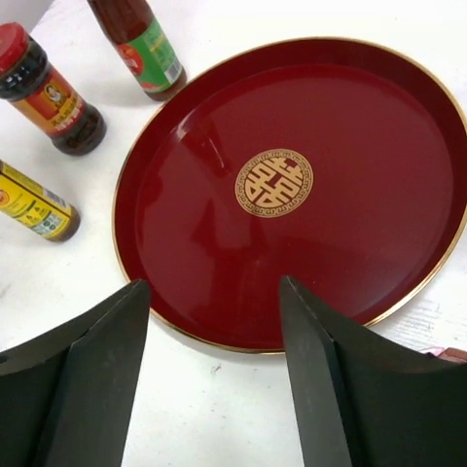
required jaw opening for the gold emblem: 6.9 cm
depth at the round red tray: 33.3 cm
